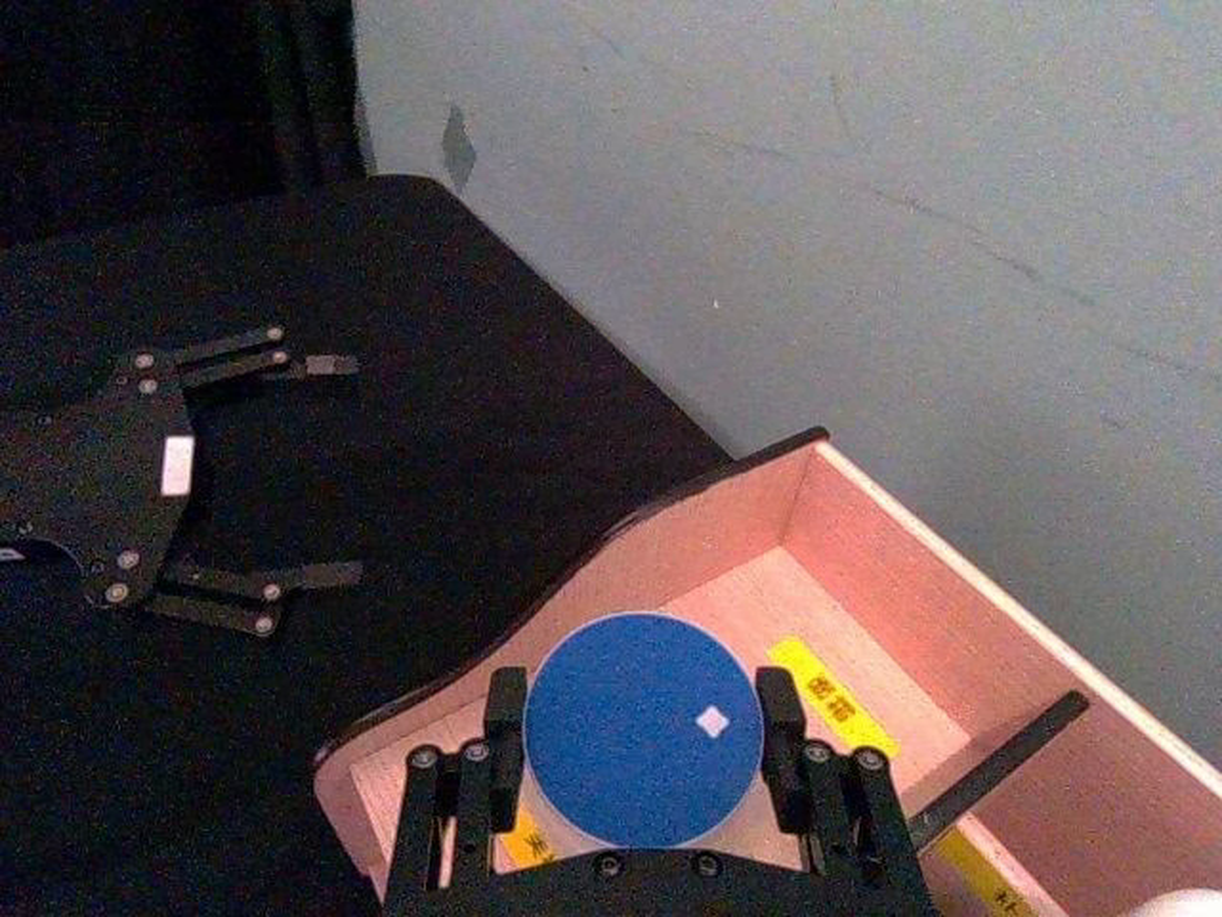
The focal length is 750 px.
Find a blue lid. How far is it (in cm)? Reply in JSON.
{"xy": [631, 725], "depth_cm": 15.0}
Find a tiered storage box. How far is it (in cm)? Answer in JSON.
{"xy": [917, 554], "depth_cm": 23.2}
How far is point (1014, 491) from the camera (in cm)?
30.7
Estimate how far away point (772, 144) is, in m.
0.348
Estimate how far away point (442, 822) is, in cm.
12.7
